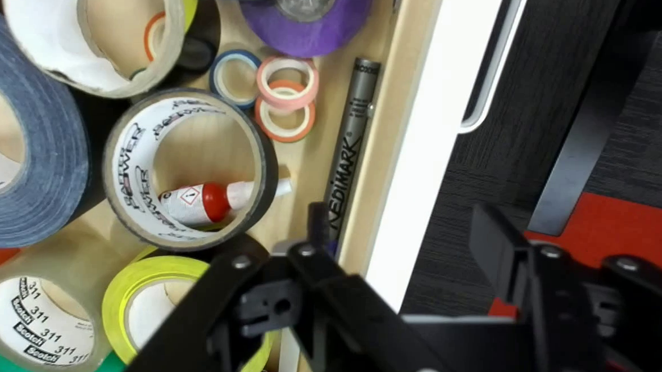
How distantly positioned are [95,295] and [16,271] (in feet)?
0.166

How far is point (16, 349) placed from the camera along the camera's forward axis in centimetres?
29.5

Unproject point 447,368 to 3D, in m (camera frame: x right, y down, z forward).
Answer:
(0.020, 0.032, 0.073)

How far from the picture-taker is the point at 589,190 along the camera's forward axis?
0.975 metres

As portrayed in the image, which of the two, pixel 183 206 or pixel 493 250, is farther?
pixel 183 206

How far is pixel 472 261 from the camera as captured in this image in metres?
1.073

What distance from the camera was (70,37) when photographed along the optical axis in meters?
0.233

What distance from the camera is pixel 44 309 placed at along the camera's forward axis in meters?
0.326

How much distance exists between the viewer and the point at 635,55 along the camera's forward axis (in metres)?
0.798

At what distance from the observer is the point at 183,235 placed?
238mm

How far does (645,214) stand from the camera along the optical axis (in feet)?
3.209

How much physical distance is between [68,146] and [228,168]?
0.091 metres

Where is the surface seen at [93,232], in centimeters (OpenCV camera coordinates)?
(-17.6, 3.4, 30.8)

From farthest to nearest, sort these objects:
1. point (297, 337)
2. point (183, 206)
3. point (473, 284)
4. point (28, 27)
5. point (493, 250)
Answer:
1. point (473, 284)
2. point (183, 206)
3. point (28, 27)
4. point (493, 250)
5. point (297, 337)

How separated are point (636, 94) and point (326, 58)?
3.027 ft

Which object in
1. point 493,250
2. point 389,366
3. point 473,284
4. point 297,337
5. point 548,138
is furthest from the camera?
point 473,284

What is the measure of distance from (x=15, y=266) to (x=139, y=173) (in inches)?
4.33

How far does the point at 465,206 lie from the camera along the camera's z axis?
3.369ft

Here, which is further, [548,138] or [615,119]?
[548,138]

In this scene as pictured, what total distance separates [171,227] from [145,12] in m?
0.128

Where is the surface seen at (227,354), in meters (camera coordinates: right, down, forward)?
(-0.024, 0.040, 0.098)

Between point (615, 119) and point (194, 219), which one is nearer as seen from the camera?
point (194, 219)

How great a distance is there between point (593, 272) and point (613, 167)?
39.42 inches
